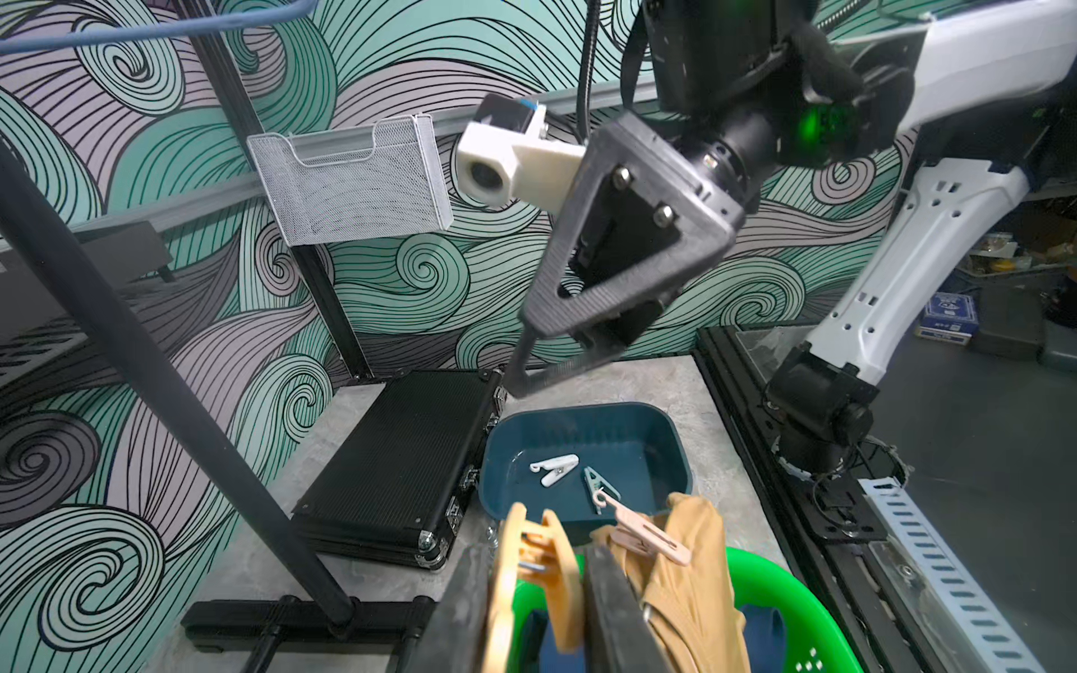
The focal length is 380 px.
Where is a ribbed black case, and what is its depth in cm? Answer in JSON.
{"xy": [383, 503], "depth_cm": 45.7}
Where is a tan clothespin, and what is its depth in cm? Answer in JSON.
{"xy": [637, 534], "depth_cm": 29.2}
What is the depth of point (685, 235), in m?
0.137
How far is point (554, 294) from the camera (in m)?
0.135
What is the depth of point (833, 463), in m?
0.431
